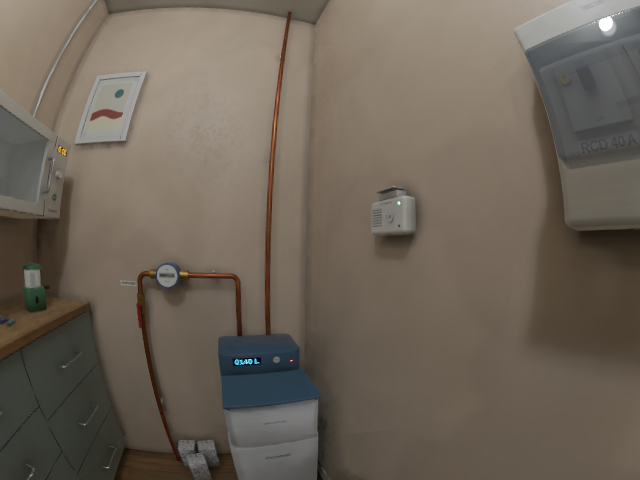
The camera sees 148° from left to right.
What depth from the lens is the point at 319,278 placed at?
0.936 metres

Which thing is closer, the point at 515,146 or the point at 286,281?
the point at 515,146

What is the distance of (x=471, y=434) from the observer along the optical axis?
10.65 inches

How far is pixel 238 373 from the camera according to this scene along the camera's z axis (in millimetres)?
745

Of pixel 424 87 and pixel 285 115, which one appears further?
pixel 285 115

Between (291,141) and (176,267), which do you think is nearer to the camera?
(176,267)

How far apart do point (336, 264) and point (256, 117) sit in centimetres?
75.5

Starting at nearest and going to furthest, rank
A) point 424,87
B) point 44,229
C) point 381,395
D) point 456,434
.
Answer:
point 456,434 < point 424,87 < point 381,395 < point 44,229

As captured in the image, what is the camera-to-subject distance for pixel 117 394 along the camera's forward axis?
72.5 cm

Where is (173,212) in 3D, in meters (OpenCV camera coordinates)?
(-0.596, -0.112, 0.881)

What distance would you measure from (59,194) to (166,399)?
0.994 m

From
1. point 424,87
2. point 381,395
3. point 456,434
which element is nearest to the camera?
point 456,434

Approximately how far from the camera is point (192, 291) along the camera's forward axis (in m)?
0.906

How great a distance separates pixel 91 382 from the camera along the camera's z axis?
58.0 centimetres

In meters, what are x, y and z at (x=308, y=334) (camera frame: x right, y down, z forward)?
(-0.051, 0.417, 1.038)

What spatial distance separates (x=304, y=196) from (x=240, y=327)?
0.626 meters

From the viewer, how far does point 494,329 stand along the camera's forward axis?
0.285 metres

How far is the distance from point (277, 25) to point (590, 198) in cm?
158.7

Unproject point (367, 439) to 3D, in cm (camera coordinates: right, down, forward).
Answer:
(13.9, 58.2, 54.8)

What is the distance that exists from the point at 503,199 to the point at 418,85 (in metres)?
0.318

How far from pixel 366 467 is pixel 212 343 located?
771 mm

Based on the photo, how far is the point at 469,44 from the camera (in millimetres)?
290

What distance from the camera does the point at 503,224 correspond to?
0.286 meters
